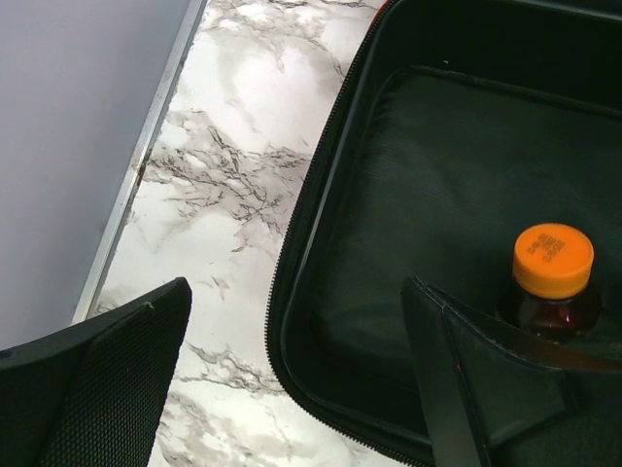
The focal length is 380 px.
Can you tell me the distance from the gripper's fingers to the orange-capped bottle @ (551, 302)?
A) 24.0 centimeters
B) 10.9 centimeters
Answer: B)
